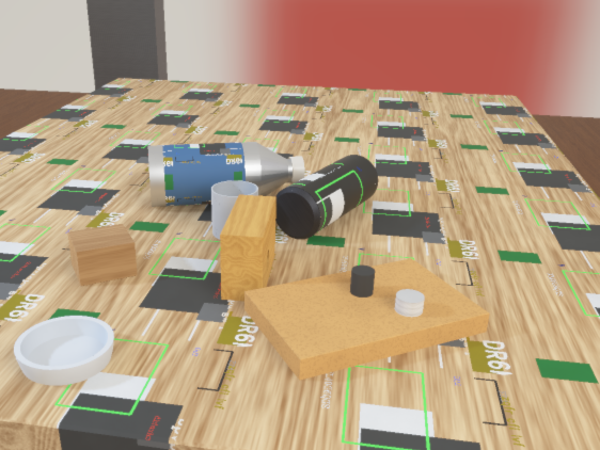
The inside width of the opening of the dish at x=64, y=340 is 6 centimetres.
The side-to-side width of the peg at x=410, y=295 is 2 centimetres.
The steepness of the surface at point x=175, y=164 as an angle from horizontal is 52 degrees.
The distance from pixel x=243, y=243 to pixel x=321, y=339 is 10 centimetres.
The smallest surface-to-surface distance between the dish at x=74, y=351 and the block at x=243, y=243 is 10 centimetres.
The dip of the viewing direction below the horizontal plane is 23 degrees.
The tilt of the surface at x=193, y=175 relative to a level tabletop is 73 degrees.
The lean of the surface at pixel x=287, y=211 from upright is 0 degrees.
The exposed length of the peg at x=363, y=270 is 2 centimetres.
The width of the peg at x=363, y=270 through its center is 2 centimetres.
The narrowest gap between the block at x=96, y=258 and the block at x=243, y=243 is 8 centimetres.
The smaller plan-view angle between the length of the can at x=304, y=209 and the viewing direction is 30 degrees.
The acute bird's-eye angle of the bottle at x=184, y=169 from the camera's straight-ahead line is 77 degrees.
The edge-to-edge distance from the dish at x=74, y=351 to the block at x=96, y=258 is 7 centimetres.
